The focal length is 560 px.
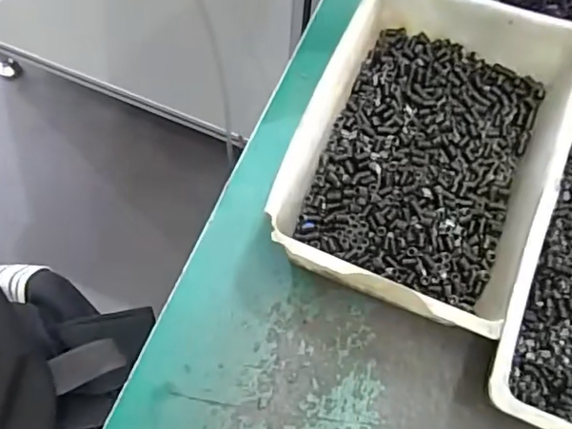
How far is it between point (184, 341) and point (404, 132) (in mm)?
184

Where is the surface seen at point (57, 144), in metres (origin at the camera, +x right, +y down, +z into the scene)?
(-0.487, -0.143, 1.211)

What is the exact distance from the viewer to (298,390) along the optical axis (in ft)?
0.999

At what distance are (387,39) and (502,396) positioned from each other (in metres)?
0.244

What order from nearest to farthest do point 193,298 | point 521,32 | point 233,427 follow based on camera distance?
point 233,427 < point 193,298 < point 521,32

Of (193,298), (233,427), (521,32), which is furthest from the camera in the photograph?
(521,32)

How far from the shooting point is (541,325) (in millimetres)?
300

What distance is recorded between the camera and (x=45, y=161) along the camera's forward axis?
3.932ft

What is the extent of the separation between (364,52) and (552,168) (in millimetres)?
137

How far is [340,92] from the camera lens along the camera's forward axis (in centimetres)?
35.2

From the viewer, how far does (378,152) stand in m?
0.344

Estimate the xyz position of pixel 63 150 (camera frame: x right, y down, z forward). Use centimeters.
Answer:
(-47.6, -12.9, 121.2)

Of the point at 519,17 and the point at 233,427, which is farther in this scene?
the point at 519,17

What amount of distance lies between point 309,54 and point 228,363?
0.757 ft

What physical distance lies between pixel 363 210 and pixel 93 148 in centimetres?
100.5

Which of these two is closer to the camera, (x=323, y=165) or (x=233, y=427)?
(x=233, y=427)

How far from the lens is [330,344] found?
12.45 inches

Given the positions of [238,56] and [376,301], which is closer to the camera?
[376,301]

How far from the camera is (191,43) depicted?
0.961 meters

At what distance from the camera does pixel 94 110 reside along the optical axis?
48.56 inches

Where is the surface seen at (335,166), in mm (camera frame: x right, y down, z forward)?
(29, -26, 338)

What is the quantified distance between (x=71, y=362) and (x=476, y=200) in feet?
0.918

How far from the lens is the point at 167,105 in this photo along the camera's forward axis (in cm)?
108.6
